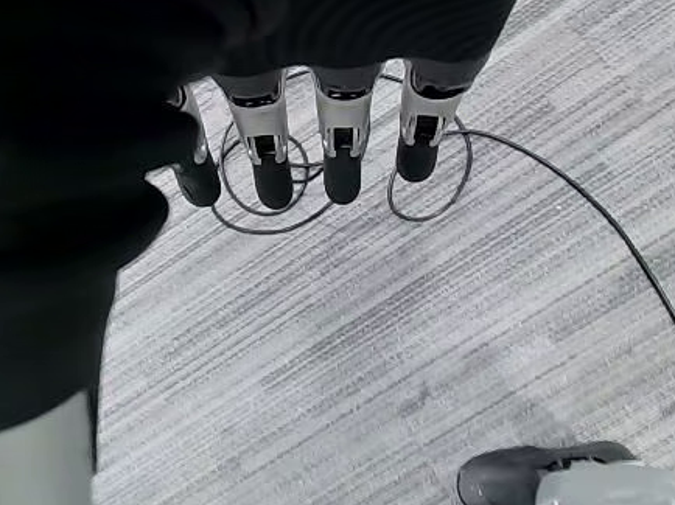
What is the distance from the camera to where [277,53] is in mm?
79

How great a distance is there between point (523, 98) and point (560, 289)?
0.819 feet

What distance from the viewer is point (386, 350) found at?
0.632m

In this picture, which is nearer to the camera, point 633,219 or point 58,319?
point 58,319

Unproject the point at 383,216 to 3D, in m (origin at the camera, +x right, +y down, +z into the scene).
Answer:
(0.061, -0.048, 0.647)

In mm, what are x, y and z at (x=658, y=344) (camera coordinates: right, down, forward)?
(360, 102, 557)

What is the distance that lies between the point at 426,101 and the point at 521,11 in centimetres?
62.5

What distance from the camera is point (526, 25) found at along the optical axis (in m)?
0.643

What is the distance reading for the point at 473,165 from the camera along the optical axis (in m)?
0.624

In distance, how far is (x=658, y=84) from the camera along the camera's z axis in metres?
0.597

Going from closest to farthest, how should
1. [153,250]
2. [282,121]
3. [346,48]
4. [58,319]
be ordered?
[58,319]
[346,48]
[282,121]
[153,250]

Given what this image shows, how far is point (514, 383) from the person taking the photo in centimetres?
58.7

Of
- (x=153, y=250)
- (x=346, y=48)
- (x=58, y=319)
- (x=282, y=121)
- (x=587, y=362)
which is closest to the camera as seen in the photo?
(x=58, y=319)

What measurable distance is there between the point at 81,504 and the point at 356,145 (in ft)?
0.428

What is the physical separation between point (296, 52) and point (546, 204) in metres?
0.583

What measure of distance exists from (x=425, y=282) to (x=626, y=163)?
281 millimetres

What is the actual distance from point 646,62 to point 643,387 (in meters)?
0.392

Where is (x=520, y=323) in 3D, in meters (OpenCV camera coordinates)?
(0.218, 0.085, 0.590)

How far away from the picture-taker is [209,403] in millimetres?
702

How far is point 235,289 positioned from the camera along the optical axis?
0.703 m

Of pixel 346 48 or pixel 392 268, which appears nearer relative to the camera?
pixel 346 48

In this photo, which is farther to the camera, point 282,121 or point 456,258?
point 456,258

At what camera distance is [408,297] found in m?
0.628
